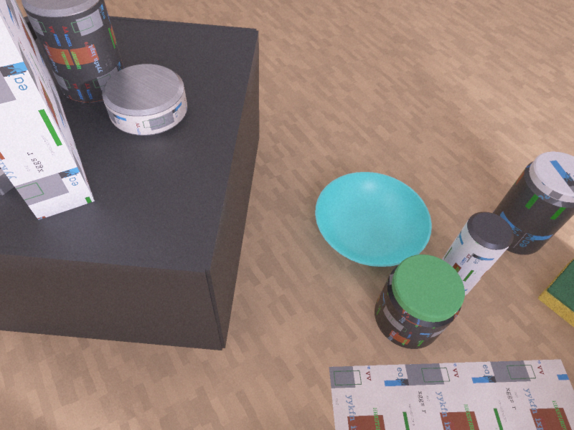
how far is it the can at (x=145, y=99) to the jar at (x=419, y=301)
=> 366 millimetres.
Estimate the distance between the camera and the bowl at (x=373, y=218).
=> 663 millimetres.
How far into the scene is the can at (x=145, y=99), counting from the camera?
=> 450 millimetres.
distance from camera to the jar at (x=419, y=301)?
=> 482 millimetres.
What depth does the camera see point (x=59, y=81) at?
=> 476 millimetres.
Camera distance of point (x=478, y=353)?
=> 551 millimetres.
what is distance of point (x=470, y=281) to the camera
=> 552 millimetres.
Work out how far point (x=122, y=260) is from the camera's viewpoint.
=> 377 millimetres.
